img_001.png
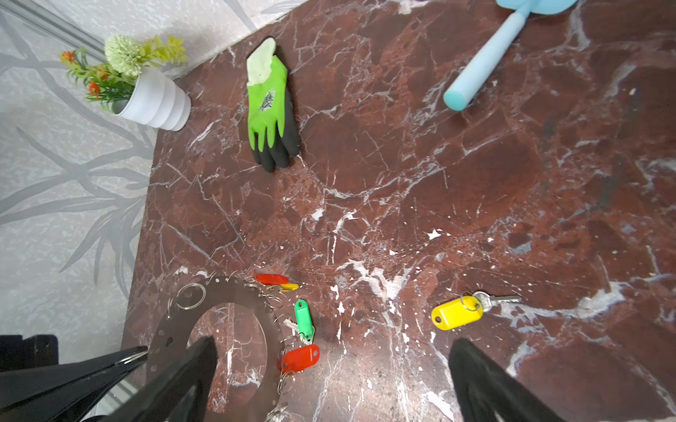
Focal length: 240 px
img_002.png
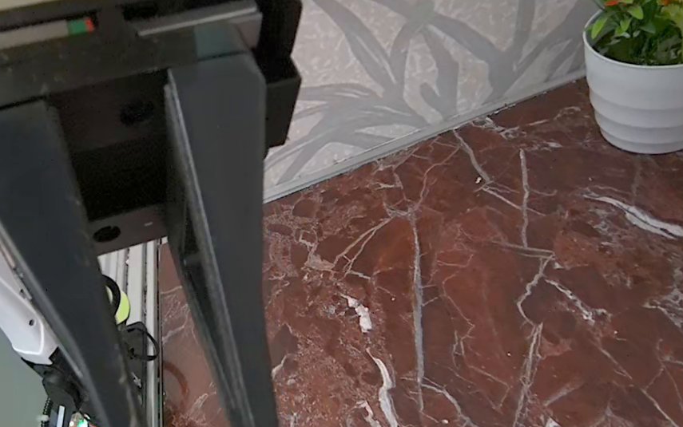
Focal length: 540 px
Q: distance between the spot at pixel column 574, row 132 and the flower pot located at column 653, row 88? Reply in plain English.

Approximately 12.5 centimetres.

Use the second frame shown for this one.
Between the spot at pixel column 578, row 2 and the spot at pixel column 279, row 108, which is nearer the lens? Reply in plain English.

The closer one is the spot at pixel column 279, row 108.

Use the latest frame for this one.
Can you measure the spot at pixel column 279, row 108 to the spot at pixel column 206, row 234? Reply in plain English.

5.4 centimetres

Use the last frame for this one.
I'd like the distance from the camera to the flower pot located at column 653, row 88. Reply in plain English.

It's 59.7 centimetres away.

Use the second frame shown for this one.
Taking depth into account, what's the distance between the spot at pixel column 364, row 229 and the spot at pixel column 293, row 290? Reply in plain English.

roughly 11.3 centimetres

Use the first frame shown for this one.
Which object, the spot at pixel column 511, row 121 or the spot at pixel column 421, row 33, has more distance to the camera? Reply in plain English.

That would be the spot at pixel column 421, row 33.

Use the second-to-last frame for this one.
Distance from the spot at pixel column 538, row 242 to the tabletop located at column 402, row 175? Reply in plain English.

Around 14.3 centimetres.

